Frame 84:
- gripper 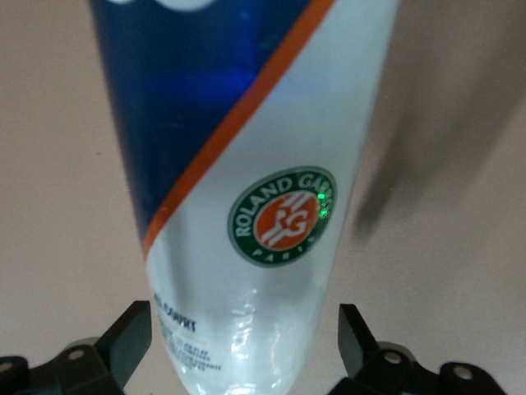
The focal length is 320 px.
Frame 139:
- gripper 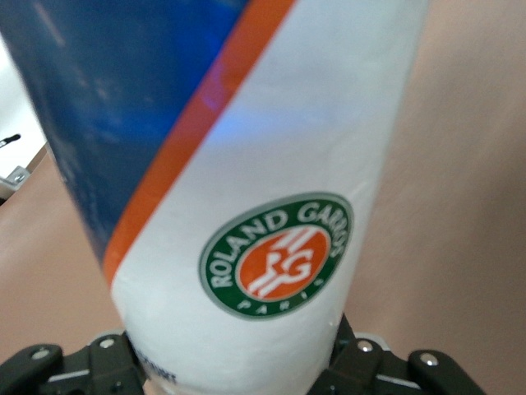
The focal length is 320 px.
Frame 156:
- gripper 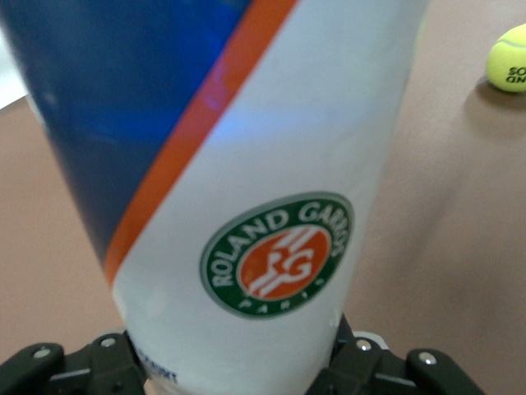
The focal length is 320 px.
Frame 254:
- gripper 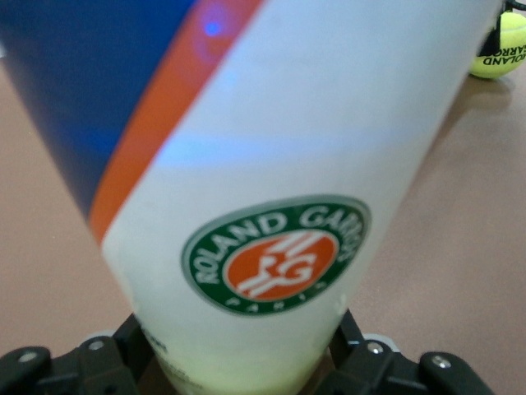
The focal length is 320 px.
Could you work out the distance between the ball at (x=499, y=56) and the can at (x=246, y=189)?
0.422 m
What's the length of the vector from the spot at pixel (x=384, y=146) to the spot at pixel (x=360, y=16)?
0.031 m
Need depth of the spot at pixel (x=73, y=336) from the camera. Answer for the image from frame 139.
0.303 m
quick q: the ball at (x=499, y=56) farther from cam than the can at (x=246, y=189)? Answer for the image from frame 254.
yep
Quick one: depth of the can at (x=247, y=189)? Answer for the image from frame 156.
0.065 m
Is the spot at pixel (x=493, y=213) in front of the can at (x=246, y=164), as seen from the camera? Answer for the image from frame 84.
nope
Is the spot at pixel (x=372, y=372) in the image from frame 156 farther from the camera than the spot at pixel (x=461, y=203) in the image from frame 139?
nope
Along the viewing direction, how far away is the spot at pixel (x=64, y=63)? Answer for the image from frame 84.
0.132 m
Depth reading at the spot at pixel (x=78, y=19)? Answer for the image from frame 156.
0.050 m
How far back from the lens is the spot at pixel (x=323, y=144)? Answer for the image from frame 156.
0.066 m
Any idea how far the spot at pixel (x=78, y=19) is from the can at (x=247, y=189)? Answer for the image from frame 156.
0.040 m
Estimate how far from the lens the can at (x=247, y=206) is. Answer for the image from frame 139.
0.067 m
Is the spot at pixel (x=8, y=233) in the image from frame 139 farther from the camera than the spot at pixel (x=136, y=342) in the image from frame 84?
yep
